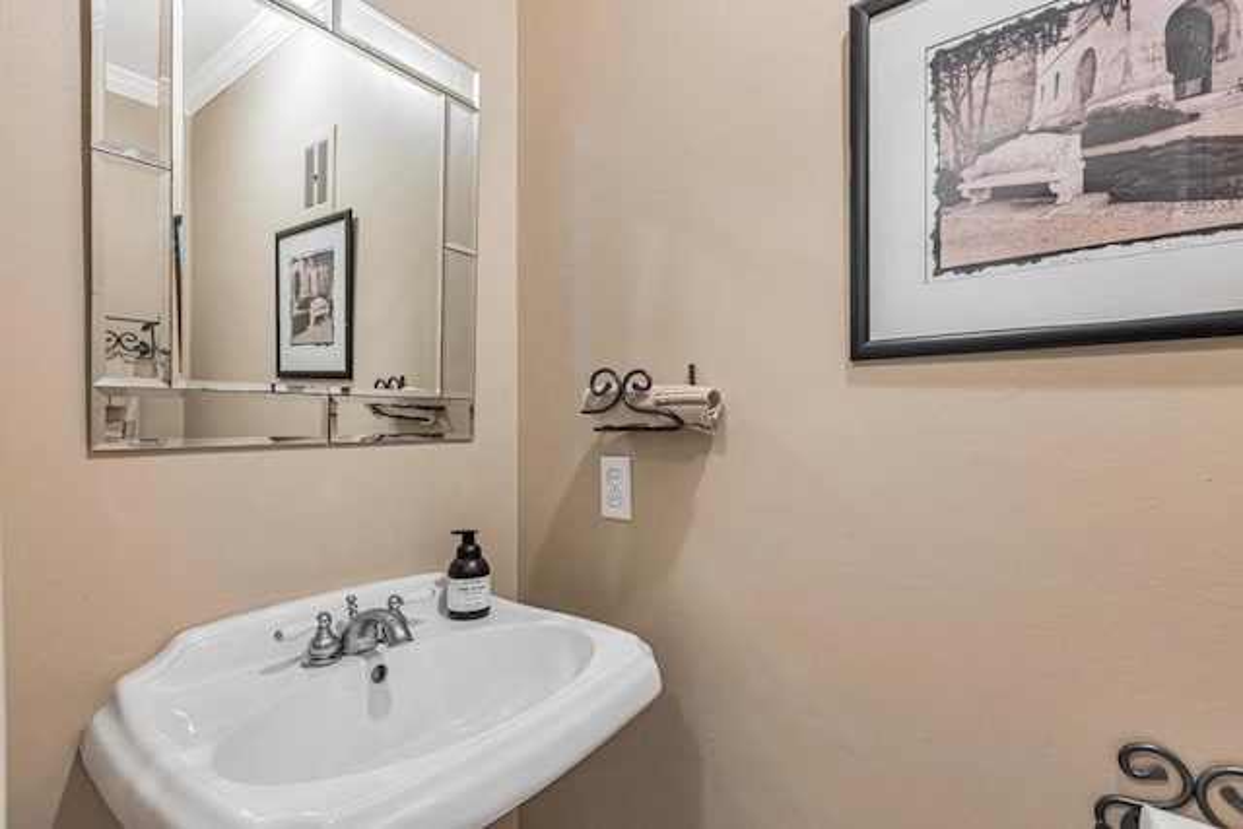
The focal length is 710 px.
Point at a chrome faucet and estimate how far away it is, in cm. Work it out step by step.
Position in the image: (358, 633)
Edges: (303, 653), (404, 616)
Size in the image = √((404 - 303)² + (653 - 616)²) = 108 px
Actual size ≈ 17.3 cm
Distance from the camera = focal length · actual size / size in the image = 710 · 17.3 / 108 = 113.7 cm
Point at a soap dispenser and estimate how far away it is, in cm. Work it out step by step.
Position in the image: (469, 581)
Edges: (467, 618), (469, 530)
Size in the image = √((469 - 467)² + (618 - 530)²) = 88 px
Actual size ≈ 15.9 cm
Distance from the camera = focal length · actual size / size in the image = 710 · 15.9 / 88 = 128.3 cm
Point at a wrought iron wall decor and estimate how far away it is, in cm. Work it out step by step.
Position in the image: (630, 398)
Edges: (591, 387), (684, 422)
Size in the image = √((684 - 591)² + (422 - 387)²) = 99 px
Actual size ≈ 18.6 cm
Distance from the camera = focal length · actual size / size in the image = 710 · 18.6 / 99 = 133.4 cm
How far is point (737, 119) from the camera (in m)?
1.229
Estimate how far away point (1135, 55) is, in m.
0.903
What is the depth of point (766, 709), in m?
1.202
